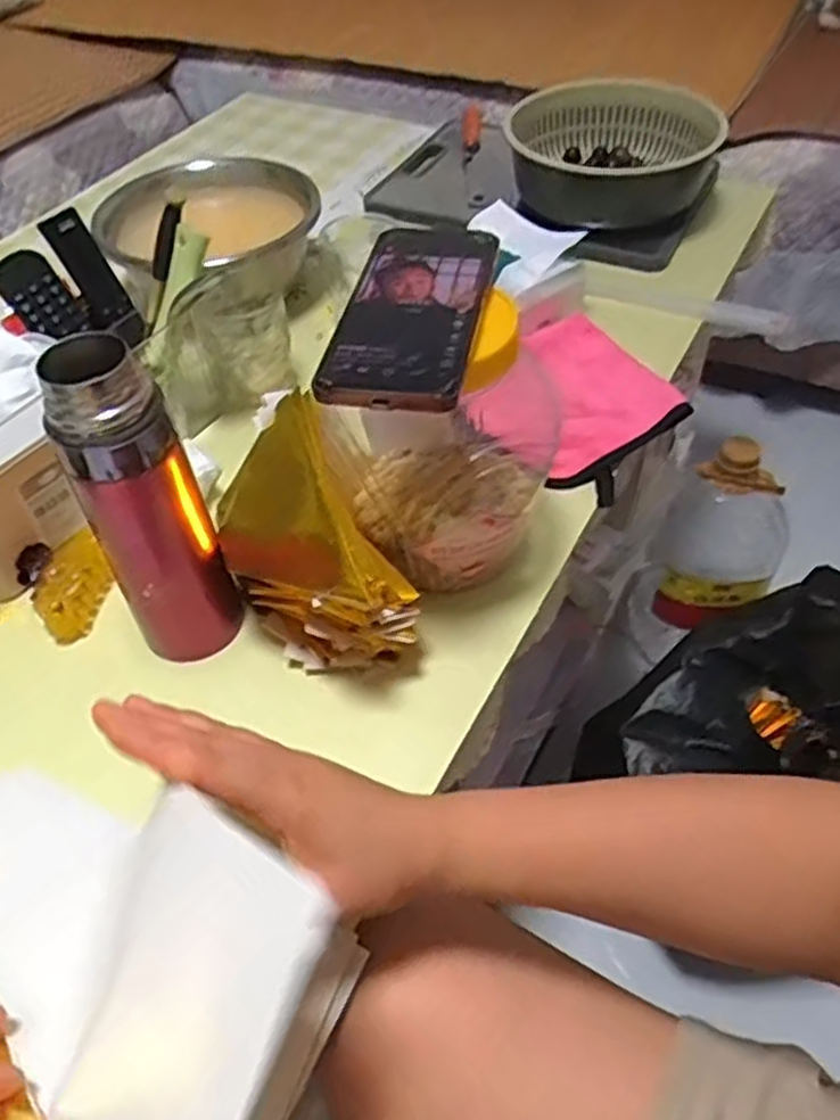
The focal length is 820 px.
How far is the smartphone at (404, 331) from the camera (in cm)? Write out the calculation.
Edge pixels: (437, 227), (382, 409)
True size across the line of sight ≈ 10.5 cm
Size in pixels = √((437 - 382)² + (409 - 227)²) = 190 px
Distance from the camera = focal length · true size / size in pixels = 820 · 10.5 / 190 = 45.3 cm
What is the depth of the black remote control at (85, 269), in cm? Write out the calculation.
Edge pixels: (52, 216), (133, 347)
True size across the line of sight ≈ 12.5 cm
Size in pixels = √((133 - 52)² + (347 - 216)²) = 154 px
Distance from the camera = focal length · true size / size in pixels = 820 · 12.5 / 154 = 66.6 cm
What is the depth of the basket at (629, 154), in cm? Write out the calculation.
Edge pixels: (504, 129), (729, 129)
True size across the line of sight ≈ 24.8 cm
Size in pixels = 729 - 504 = 225 px
Distance from the camera = focal length · true size / size in pixels = 820 · 24.8 / 225 = 90.4 cm
